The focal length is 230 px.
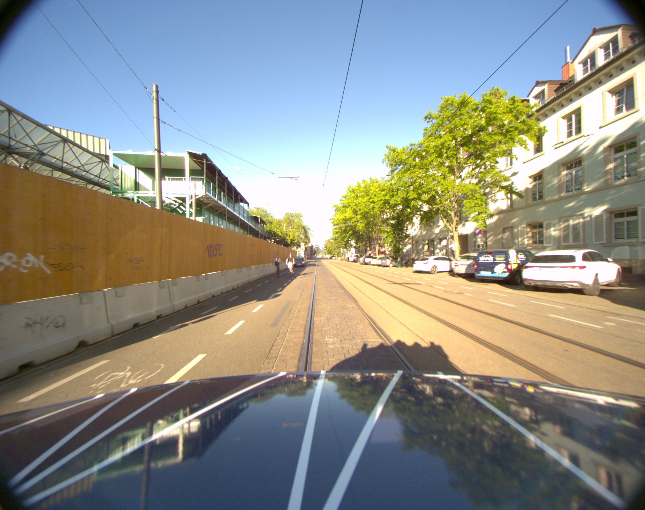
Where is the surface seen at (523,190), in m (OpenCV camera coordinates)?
(14.27, -4.81, 16.17)

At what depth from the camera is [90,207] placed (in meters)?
4.44

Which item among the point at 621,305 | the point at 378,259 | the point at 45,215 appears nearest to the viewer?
the point at 45,215

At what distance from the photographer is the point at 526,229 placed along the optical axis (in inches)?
627

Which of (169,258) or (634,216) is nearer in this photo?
(169,258)

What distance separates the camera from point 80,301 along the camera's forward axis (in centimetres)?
428

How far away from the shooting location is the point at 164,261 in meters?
6.61

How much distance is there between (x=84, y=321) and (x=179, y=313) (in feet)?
9.19

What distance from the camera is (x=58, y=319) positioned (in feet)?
12.8

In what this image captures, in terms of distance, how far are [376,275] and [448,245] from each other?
37.1 ft

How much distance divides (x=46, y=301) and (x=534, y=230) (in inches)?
899

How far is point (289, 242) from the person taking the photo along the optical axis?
5490cm

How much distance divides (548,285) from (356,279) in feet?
33.9

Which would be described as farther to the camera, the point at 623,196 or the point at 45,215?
the point at 623,196

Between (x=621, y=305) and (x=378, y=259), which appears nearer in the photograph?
(x=621, y=305)

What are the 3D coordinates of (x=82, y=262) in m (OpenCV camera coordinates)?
(-4.61, 0.08, 4.33)

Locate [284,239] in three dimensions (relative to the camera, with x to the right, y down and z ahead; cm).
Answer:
(-945, -432, 5476)

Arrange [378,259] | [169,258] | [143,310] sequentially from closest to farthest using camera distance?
1. [143,310]
2. [169,258]
3. [378,259]

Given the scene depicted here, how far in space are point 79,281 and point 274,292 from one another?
7070 millimetres

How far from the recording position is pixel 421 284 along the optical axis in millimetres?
14260

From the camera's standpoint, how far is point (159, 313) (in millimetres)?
6234

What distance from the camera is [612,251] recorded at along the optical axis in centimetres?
1131

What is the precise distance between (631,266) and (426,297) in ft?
34.0
